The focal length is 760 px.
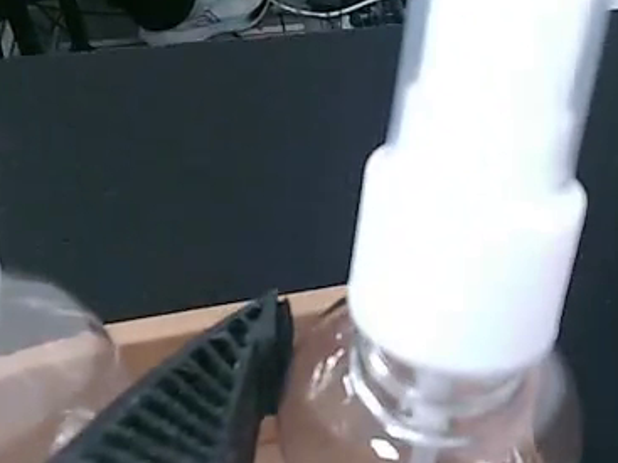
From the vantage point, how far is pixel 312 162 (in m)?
0.257

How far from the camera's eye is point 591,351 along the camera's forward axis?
0.211 meters

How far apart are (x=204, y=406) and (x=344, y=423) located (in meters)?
0.021

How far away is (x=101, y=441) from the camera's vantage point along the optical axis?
95 millimetres

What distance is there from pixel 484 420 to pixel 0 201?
0.194 m

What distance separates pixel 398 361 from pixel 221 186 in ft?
0.518

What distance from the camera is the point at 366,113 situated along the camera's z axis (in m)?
0.271

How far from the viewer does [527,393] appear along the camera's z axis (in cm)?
10.8

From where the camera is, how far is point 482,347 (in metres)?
0.100

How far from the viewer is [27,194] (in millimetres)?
254

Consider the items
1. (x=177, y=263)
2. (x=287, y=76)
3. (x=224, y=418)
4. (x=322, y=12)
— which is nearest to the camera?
(x=224, y=418)

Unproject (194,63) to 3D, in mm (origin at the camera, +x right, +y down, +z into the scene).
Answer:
(-44, -64, 294)

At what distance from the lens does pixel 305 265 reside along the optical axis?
0.756ft

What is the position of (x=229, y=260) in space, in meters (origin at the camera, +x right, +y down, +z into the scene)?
(-0.024, 0.009, 0.234)

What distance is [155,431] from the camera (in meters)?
0.097

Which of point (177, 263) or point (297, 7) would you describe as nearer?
point (177, 263)

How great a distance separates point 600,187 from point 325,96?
0.332 feet

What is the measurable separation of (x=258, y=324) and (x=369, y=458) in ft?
0.082

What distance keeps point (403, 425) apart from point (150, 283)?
138 millimetres

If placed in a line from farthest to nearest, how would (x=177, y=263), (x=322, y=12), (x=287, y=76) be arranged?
(x=322, y=12), (x=287, y=76), (x=177, y=263)

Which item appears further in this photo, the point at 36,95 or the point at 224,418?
the point at 36,95

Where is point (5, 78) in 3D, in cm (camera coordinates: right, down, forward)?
(-11.2, -5.7, 29.2)

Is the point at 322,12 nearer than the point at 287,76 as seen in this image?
No
